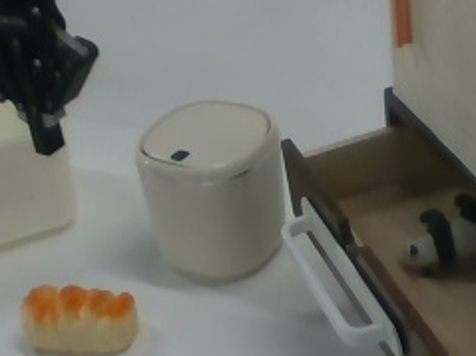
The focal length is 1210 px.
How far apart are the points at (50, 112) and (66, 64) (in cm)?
6.0
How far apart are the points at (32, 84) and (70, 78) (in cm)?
3.6
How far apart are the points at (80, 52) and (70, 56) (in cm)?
0.9
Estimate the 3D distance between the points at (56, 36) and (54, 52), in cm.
2.2
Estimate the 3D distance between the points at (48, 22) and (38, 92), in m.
0.061
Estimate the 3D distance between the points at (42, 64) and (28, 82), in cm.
1.8
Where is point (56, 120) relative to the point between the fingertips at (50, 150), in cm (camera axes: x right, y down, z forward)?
0.7, -2.2, -1.9
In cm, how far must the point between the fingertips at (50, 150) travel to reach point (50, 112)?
4.0
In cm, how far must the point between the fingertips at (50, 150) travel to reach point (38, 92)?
6.1
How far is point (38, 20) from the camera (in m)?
0.862
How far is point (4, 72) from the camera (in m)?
0.901
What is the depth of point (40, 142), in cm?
93.0
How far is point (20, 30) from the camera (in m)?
0.876
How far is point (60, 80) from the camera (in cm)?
87.9
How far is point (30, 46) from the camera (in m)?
0.879
